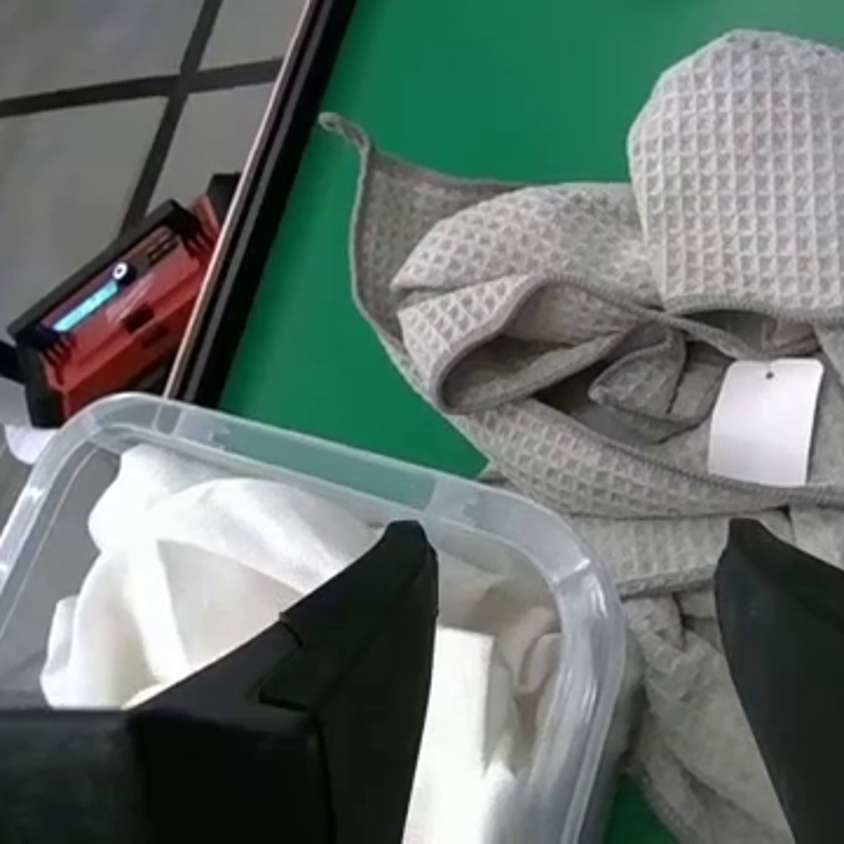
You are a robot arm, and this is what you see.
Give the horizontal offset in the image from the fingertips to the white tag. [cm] 8.5 cm right.
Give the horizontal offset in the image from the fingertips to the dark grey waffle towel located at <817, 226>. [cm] 10.0 cm right.
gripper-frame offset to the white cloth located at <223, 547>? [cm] 7.9 cm left, 3.5 cm down, 6.8 cm forward.
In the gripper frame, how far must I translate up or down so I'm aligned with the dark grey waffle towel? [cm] 3.2 cm up.
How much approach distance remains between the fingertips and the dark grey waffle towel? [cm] 17.9 cm.
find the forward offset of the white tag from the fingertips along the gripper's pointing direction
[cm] 16.6 cm.
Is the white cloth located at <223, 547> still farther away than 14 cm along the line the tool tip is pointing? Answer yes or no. No.
